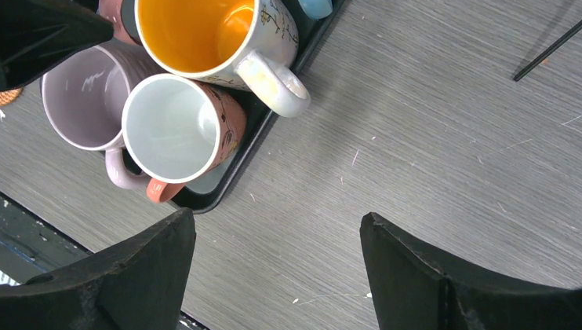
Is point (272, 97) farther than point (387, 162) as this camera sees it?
No

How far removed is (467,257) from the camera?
0.32 m

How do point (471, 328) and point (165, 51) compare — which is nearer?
point (471, 328)

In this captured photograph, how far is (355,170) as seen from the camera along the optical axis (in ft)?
1.09

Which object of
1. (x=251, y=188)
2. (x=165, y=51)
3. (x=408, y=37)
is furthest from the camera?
(x=251, y=188)

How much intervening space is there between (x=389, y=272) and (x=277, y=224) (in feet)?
0.84

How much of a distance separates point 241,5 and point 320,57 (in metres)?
0.09

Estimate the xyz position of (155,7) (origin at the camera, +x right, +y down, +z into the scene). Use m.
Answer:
(-0.093, -0.108, 0.233)

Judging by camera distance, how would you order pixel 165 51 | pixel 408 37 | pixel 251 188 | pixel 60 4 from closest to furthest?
pixel 60 4 → pixel 165 51 → pixel 408 37 → pixel 251 188

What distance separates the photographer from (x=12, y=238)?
1.447 feet

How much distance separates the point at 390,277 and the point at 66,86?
0.33 meters

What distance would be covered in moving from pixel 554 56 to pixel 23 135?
1.852 ft

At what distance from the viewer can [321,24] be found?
0.31 metres

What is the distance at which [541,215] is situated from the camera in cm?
30.4

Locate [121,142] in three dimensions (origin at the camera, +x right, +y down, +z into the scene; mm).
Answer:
(-148, -19, 293)

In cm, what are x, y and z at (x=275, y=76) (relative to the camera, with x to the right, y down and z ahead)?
(-1.0, -5.8, 22.4)

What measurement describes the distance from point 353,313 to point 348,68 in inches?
9.91

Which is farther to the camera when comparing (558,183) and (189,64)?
(558,183)

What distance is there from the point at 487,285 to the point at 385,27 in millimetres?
282

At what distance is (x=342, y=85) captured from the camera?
0.32 meters

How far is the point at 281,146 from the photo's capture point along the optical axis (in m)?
0.34

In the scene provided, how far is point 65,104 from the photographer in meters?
0.31

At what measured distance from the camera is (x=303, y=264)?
36.1cm
